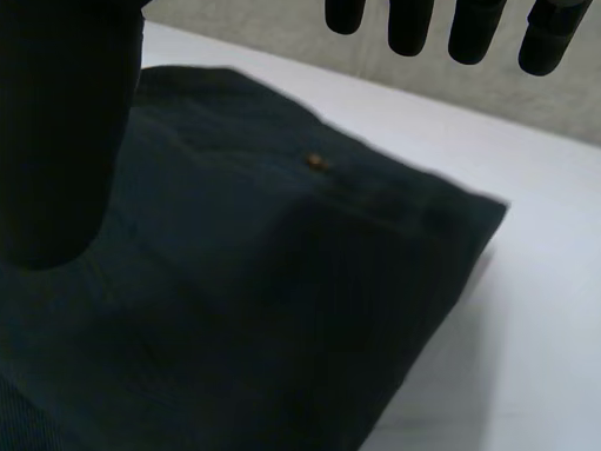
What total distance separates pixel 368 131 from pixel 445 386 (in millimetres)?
316

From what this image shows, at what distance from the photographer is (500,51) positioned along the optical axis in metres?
0.555

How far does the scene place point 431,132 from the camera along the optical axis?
50.3 centimetres

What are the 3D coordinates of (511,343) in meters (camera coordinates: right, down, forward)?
(0.108, 0.061, 0.233)

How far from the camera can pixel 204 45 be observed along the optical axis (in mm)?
711

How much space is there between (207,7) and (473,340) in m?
0.687

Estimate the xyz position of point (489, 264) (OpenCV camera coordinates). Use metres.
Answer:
(0.120, 0.025, 0.289)

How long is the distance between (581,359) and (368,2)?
53.0cm

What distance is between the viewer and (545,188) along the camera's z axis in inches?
16.15

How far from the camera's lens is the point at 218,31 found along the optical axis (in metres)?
0.742

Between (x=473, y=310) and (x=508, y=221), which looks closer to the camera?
(x=473, y=310)

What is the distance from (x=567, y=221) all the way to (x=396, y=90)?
34.8cm

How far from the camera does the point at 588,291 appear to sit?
10.98 inches

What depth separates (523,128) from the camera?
22.41 inches

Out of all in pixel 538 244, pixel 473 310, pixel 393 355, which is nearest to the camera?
pixel 393 355

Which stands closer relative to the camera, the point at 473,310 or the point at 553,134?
the point at 473,310

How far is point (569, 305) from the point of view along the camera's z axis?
0.265m

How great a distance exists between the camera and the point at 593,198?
407 mm

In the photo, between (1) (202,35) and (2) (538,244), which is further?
(1) (202,35)

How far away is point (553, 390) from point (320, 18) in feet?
1.914

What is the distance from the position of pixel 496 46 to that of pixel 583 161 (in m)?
0.177

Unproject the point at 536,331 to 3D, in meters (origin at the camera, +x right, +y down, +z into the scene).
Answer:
(0.127, 0.057, 0.243)

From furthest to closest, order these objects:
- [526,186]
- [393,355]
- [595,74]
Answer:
[595,74]
[526,186]
[393,355]
